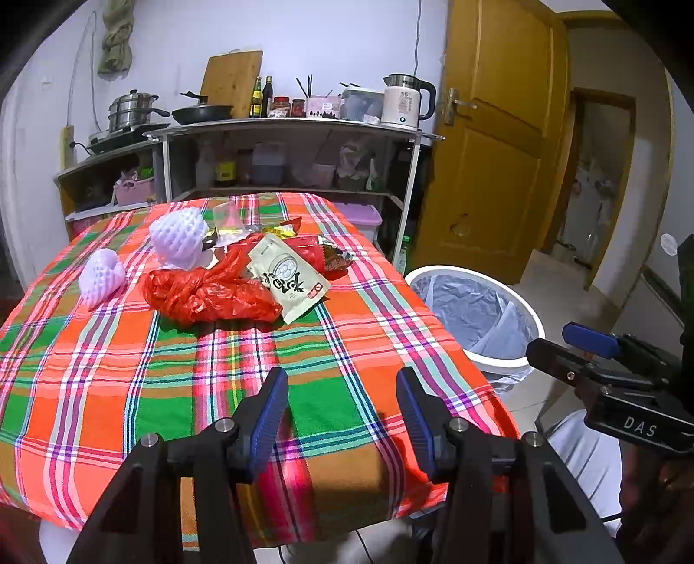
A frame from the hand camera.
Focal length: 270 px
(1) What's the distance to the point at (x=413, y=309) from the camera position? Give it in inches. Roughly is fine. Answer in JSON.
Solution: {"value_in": 10}
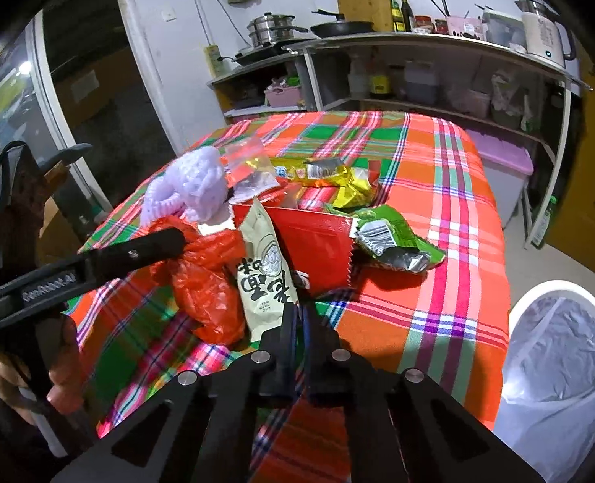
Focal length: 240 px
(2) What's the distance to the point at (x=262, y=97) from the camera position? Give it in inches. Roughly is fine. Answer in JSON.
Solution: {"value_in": 45}
